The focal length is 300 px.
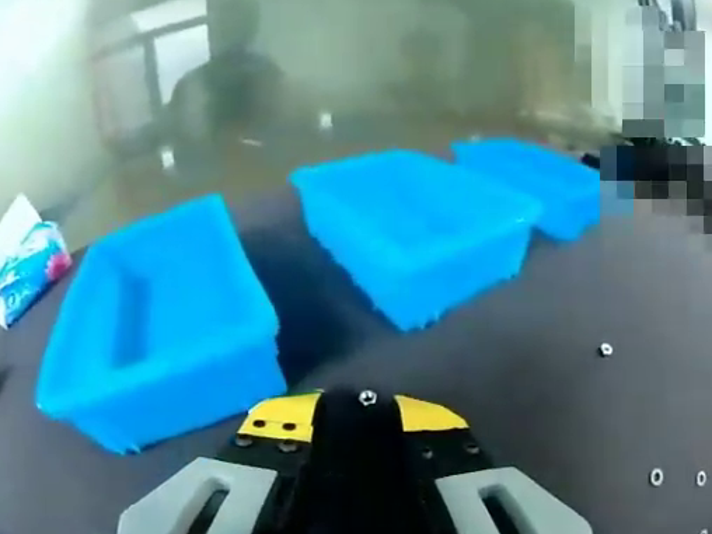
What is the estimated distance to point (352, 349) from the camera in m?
0.150

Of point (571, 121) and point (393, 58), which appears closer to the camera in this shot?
point (393, 58)

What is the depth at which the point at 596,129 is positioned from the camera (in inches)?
27.52

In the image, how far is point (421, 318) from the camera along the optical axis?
0.529 feet

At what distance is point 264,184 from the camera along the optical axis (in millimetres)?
386

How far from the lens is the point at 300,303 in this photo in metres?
0.183

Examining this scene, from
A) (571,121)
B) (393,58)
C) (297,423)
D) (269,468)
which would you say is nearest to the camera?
(269,468)

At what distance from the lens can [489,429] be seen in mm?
105

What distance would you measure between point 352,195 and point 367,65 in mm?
242

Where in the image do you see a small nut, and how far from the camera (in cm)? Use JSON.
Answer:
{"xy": [367, 397], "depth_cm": 12.6}

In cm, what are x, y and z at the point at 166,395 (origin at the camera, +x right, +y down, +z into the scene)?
(-7.7, 5.2, 9.4)

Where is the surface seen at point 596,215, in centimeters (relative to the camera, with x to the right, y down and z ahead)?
(25.5, -5.6, 23.7)

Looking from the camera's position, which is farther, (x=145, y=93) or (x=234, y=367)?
(x=145, y=93)

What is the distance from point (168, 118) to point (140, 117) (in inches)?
1.54

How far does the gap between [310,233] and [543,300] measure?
7.57 inches

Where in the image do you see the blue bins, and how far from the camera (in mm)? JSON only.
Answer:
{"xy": [164, 320], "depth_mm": 168}

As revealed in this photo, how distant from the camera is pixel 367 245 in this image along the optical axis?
14.4 centimetres

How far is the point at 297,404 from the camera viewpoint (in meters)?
0.093

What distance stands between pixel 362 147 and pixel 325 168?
8.11 inches
